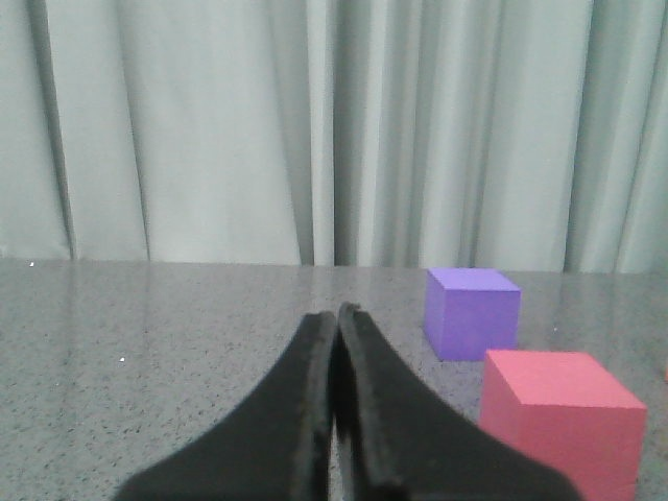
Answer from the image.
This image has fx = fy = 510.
If I'm looking through this camera, how far away is the purple cube at pixel x=472, y=312? (in millimeters)
Answer:
408 millimetres.
Can you estimate how wide the purple cube at pixel x=472, y=312 actually is? (in millimeters)
Answer:
80 millimetres.
